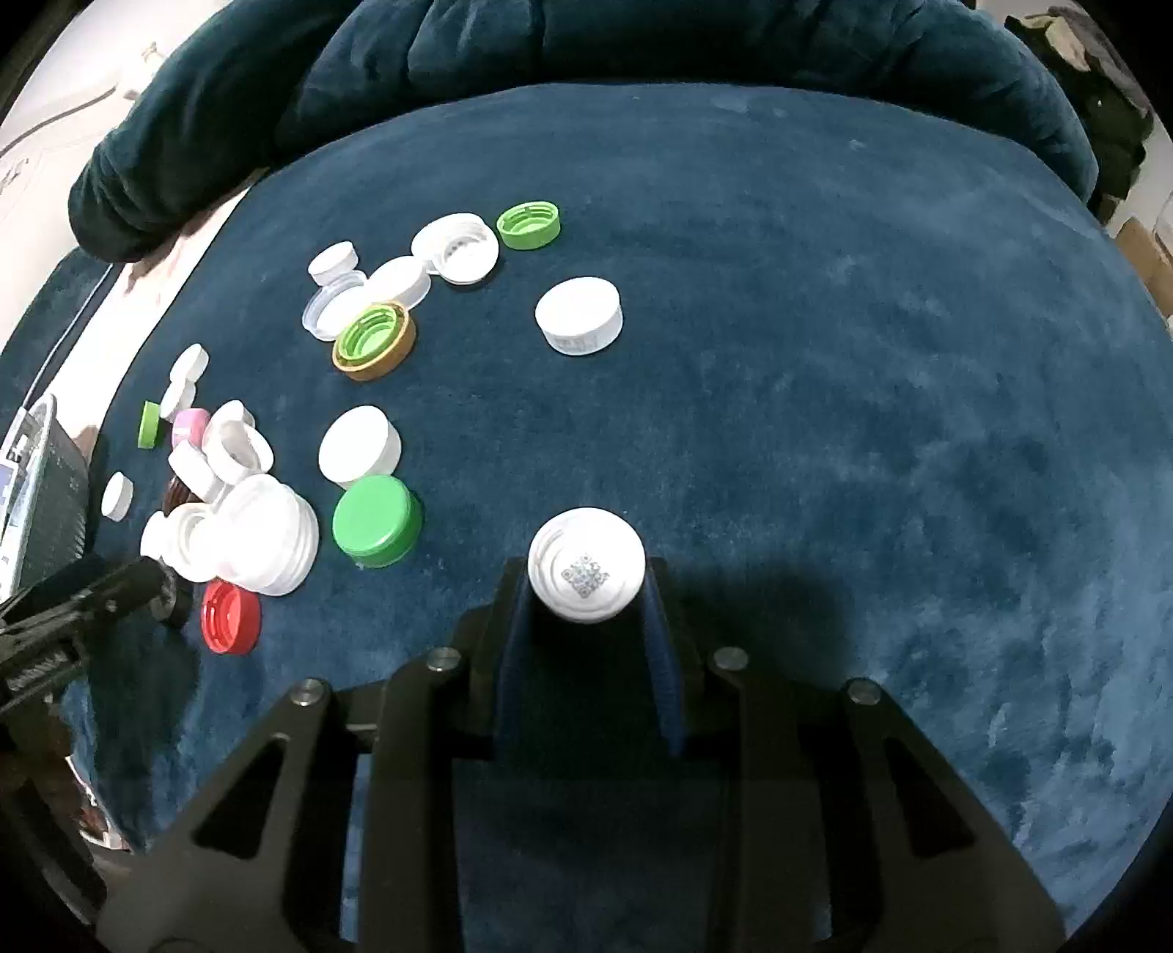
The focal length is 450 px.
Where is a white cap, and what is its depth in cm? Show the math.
Position in the image: (588, 564)
Edge pixels: (545, 523), (626, 604)
Size in the image = √((626 − 545)² + (604 − 523)²) = 115 px
Actual size ≈ 2.9 cm
Distance from the camera = focal length × actual size / size in the image = 450 × 2.9 / 115 = 11.3 cm
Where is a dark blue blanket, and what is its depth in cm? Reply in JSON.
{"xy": [877, 402], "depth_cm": 12.1}
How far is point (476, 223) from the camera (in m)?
0.178
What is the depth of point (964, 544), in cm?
9.5
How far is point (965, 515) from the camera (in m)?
0.098
